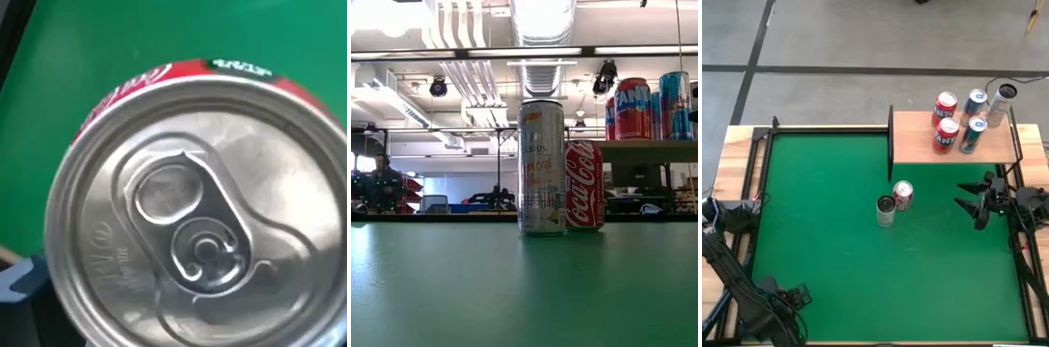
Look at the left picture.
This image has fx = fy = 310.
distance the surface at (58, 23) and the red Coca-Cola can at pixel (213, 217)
15.1cm

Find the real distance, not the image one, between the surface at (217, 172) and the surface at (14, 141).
15.5cm

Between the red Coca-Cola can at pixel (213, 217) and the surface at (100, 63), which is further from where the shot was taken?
the surface at (100, 63)

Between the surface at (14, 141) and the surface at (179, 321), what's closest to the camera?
the surface at (179, 321)

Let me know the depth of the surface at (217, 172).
6.0cm

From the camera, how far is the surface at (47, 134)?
17.5cm

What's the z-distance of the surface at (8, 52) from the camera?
15.4cm

